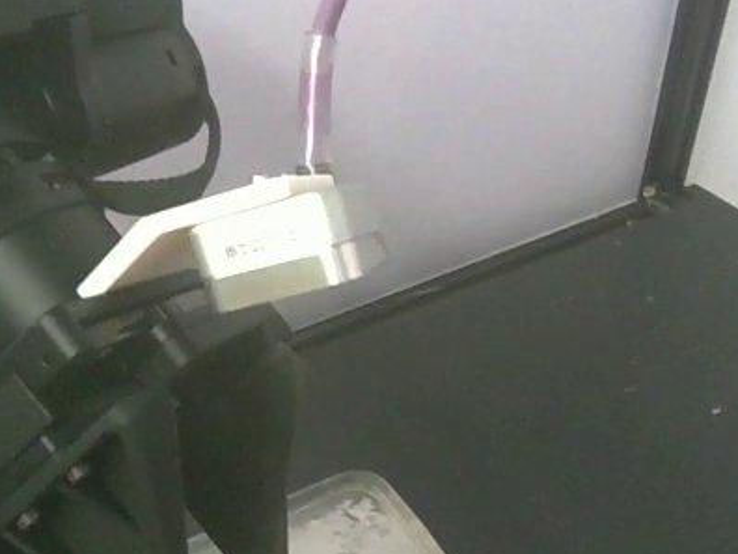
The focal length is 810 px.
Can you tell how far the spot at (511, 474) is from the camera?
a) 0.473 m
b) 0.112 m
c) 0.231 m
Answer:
a) 0.473 m
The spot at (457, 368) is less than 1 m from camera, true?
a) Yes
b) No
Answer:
a) Yes
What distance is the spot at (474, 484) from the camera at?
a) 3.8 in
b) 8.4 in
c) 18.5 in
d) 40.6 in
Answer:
c) 18.5 in
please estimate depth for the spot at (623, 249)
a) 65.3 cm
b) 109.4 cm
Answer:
a) 65.3 cm
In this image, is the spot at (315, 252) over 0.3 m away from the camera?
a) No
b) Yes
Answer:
a) No
